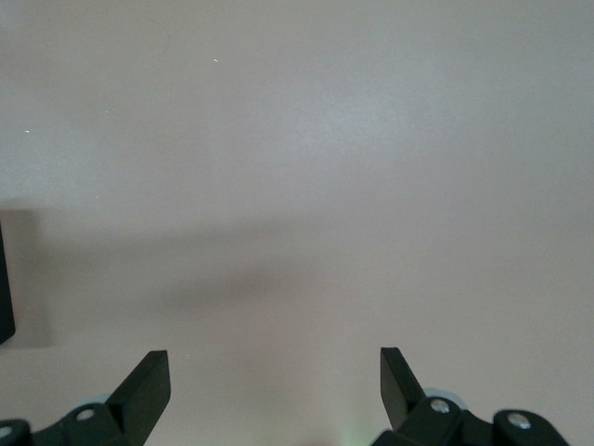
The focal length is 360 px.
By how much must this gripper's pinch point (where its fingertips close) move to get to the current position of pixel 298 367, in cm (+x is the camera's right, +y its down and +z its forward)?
(0.9, 20.2, 49.1)

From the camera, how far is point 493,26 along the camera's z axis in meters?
0.57

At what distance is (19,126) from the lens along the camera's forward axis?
0.59m

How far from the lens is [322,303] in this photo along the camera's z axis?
63.7 cm

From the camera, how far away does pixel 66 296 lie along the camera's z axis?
2.077ft

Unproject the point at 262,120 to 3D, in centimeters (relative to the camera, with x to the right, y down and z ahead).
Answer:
(-6.1, -17.1, 58.9)

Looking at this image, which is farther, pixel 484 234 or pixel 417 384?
pixel 484 234

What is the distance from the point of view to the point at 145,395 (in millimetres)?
126

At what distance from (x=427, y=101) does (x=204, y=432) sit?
0.72 meters

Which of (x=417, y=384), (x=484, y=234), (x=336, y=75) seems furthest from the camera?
(x=484, y=234)

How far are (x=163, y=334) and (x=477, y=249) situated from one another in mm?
577

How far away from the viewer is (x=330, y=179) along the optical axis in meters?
0.60

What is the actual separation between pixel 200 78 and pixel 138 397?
55.5cm

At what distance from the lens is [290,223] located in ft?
2.02

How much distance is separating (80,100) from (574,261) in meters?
0.89

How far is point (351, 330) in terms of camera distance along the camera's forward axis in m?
0.65

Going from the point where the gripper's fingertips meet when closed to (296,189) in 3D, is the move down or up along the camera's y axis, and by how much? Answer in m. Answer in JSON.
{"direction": "up", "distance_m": 0.119}

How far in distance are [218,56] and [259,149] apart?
0.525ft

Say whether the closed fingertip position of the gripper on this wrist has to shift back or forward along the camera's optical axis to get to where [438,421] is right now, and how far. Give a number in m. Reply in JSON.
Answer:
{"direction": "back", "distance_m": 0.066}

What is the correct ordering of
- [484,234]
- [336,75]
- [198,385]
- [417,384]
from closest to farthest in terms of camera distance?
1. [417,384]
2. [336,75]
3. [484,234]
4. [198,385]

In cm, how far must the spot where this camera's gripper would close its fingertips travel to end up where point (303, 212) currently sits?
45.6

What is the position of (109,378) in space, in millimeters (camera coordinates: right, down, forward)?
(-352, 285, 658)

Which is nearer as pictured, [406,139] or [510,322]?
[406,139]

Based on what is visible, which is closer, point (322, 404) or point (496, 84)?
point (496, 84)

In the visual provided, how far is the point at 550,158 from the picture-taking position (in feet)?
1.96

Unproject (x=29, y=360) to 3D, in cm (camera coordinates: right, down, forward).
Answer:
(-49.4, 25.0, 65.1)

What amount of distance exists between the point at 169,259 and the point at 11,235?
0.28m
